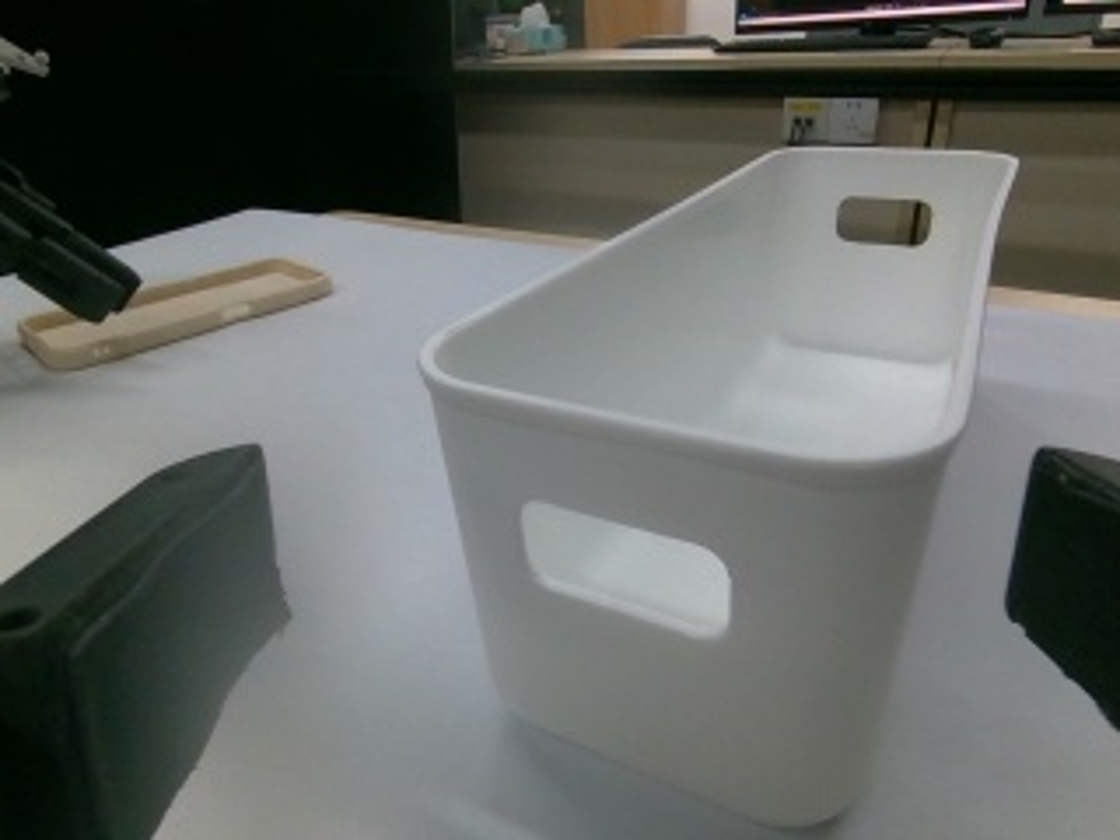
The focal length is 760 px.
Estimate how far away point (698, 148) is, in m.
1.562
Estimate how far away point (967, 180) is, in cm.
32.0
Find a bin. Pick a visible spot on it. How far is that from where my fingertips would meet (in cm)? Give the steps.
Where the fingertips would meet: at (629, 462), depth ~ 11.2 cm
Bin: at (722, 474), depth ~ 11.7 cm
Forward = object depth - fingertip depth = 11.7 - 11.2 = 0.5 cm
Right of the fingertips ~ 1.5 cm
Down from the fingertips ~ 0.2 cm
Distance = sqrt(forward**2 + right**2 + down**2) = sqrt(0.5**2 + 1.5**2 + 0.2**2) = 1.6 cm
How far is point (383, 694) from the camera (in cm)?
20.5
